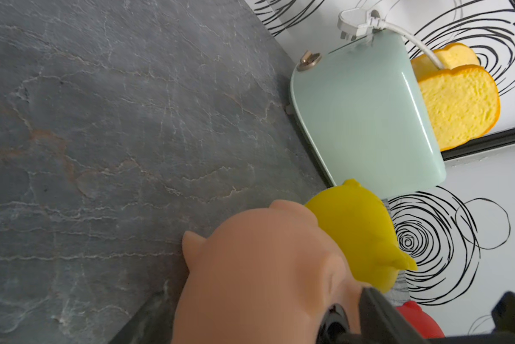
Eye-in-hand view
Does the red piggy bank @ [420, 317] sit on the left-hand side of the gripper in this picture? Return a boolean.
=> False
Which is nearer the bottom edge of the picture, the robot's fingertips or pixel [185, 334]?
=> Pixel [185, 334]
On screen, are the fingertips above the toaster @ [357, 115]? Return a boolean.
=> False
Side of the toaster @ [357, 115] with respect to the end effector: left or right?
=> Right
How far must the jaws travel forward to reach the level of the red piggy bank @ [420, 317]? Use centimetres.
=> 17.6 centimetres
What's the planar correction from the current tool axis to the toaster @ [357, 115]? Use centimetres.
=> Right 12.0 centimetres; down 5.8 centimetres
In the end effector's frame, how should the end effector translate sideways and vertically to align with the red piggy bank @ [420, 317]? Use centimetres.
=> Right 21.0 centimetres; down 29.1 centimetres
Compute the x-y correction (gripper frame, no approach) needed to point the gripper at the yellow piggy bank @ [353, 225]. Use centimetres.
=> Right 8.9 centimetres; down 11.4 centimetres
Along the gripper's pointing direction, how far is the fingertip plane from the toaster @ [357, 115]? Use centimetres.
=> 27.6 centimetres
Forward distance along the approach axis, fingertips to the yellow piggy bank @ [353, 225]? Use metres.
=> 0.151 metres
